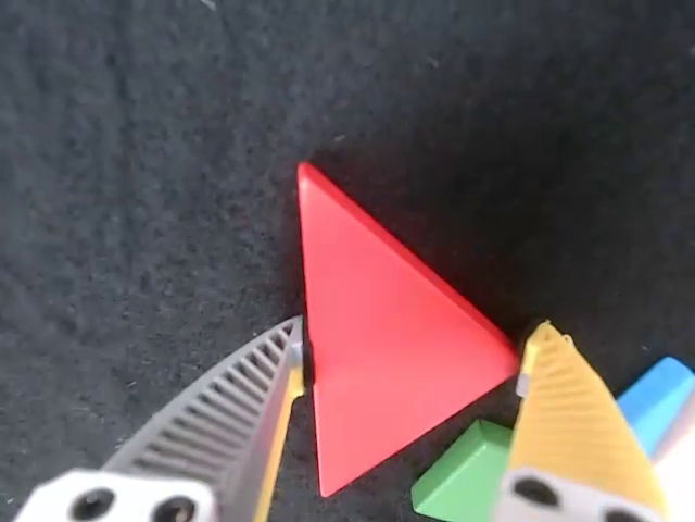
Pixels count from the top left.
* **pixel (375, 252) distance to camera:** 8.9 cm.
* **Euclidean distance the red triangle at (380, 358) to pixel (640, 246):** 5.3 cm.
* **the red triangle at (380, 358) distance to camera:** 10.2 cm.
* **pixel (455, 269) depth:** 9.4 cm.
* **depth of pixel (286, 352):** 10.1 cm.
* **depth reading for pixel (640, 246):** 9.0 cm.
